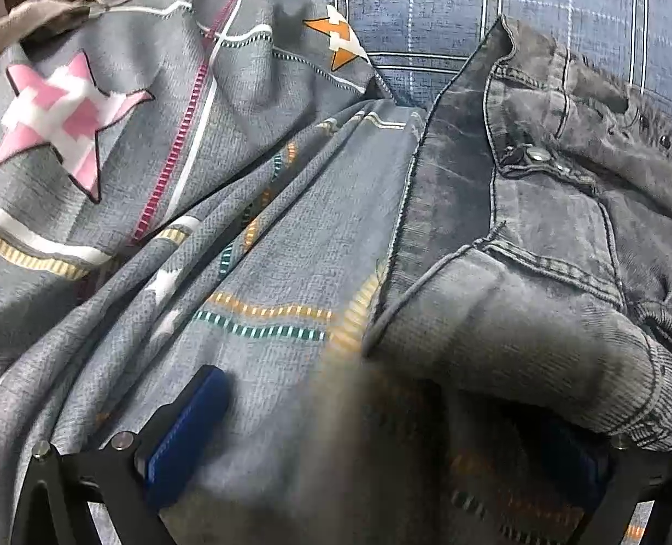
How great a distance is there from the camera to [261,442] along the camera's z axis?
0.309 ft

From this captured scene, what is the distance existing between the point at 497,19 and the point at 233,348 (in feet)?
1.117

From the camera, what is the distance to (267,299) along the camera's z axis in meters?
0.136

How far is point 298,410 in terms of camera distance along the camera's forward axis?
0.101 meters

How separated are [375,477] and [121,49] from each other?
0.260 meters

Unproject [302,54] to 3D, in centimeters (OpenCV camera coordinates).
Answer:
(-3.4, -19.3, 25.2)

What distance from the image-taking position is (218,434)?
0.096m

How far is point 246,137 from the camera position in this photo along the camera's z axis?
18.4cm

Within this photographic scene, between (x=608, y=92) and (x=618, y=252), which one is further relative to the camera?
(x=608, y=92)

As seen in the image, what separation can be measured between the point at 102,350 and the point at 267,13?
0.255m

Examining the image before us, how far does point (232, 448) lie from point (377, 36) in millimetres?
363

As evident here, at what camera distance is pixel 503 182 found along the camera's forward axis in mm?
165

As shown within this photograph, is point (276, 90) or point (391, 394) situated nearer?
point (391, 394)

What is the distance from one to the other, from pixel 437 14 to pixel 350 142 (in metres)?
0.180

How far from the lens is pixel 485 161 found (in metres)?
0.186

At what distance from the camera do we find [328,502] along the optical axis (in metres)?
0.077

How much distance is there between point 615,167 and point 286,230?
21.4 cm

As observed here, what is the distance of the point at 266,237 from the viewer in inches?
6.44

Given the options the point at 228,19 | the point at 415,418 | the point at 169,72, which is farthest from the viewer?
the point at 228,19

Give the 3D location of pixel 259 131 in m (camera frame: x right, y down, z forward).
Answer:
(-0.051, -0.090, 0.198)

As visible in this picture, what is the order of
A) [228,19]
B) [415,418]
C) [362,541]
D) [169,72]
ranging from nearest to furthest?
[362,541], [415,418], [169,72], [228,19]

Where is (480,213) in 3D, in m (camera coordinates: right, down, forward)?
(0.068, -0.028, 0.148)

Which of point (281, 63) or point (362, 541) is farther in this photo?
point (281, 63)
